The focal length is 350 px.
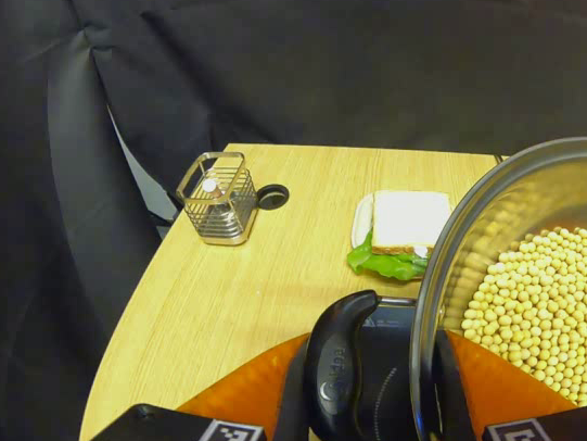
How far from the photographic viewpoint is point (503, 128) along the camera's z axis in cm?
50.0

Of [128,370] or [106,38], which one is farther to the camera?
[106,38]

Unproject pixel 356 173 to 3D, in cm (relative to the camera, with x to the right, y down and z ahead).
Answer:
(10.0, -8.5, 53.6)

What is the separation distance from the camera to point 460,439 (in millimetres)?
65

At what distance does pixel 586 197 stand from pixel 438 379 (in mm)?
182

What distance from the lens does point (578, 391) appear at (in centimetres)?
12.5

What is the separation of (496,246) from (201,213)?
32.4cm

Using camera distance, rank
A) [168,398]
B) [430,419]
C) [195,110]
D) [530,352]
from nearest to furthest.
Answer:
[430,419]
[530,352]
[168,398]
[195,110]

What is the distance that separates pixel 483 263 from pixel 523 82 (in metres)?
0.436

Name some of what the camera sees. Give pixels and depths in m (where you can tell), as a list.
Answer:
- wire holder [217, 197]
- steel pot [546, 194]: 0.170 m
- sandwich plate [399, 227]: 0.392 m

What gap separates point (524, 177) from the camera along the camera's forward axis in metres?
0.152

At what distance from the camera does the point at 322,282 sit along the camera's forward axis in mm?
393

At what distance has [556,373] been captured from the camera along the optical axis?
13.8 centimetres

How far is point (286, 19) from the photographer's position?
44.4 centimetres

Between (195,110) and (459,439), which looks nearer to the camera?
(459,439)

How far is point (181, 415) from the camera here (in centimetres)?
7.7

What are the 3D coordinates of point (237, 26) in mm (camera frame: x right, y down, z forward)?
(-112, -353, 480)

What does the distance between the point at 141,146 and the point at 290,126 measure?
1.064 feet
